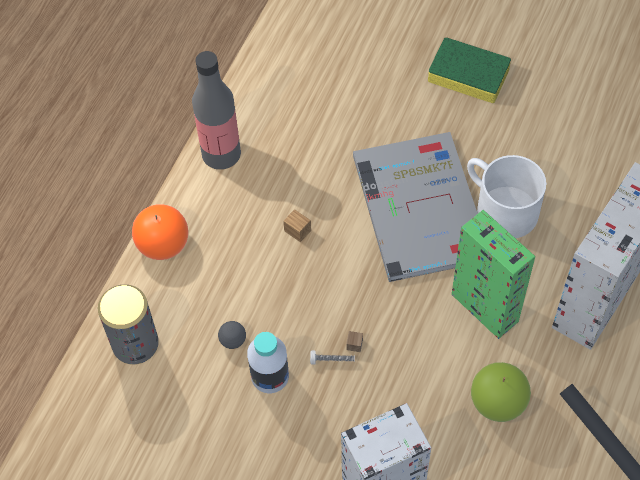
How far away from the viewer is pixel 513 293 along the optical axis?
66.36 inches

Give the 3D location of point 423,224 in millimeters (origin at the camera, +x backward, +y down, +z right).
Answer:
(-1871, -23, 151)

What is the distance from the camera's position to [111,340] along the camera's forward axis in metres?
1.731

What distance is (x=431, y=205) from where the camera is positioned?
1.886m

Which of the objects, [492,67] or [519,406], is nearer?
[519,406]

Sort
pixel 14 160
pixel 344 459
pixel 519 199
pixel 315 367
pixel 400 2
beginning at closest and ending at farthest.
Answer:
pixel 344 459, pixel 315 367, pixel 519 199, pixel 400 2, pixel 14 160

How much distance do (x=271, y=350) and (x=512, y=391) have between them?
0.320 metres

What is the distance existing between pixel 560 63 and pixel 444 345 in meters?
0.531

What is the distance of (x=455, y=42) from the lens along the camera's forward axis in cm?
201.4

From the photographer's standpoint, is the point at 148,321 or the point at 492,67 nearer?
the point at 148,321

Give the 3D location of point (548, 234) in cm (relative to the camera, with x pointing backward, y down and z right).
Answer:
(-187.5, -0.8, 33.4)

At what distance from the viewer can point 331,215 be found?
1.899 meters

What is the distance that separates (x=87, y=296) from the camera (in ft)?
8.862

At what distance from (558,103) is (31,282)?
1261mm

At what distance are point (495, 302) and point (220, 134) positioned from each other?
1.542 ft

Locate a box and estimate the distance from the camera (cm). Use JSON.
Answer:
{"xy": [603, 266], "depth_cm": 160.1}

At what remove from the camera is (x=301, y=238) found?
6.137ft

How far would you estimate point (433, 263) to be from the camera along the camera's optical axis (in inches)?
72.37
